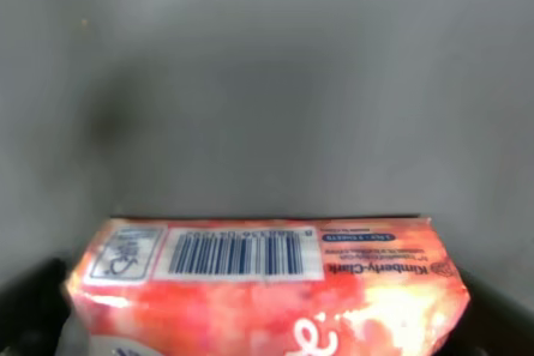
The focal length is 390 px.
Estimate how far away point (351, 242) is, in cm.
7.9
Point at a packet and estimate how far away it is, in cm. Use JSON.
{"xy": [318, 288], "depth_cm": 6.9}
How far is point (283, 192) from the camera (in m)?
0.093
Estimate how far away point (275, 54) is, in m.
0.083
